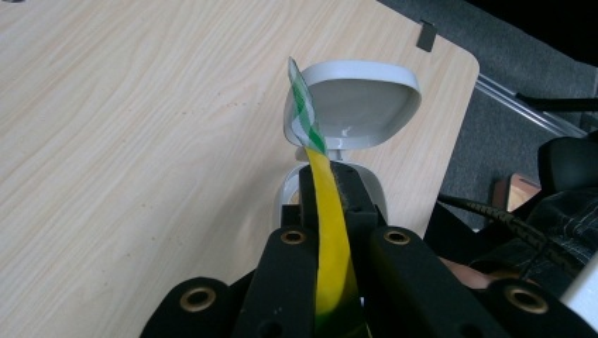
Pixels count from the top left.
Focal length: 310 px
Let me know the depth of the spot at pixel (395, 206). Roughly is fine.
I'd say 33 centimeters.
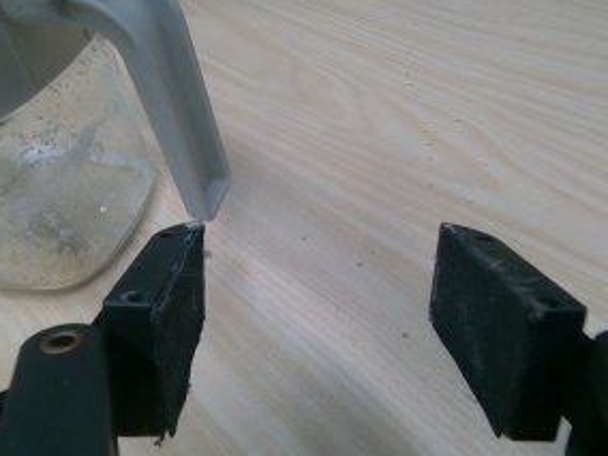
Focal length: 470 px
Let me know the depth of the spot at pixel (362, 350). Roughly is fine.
I'd say 14 centimeters.
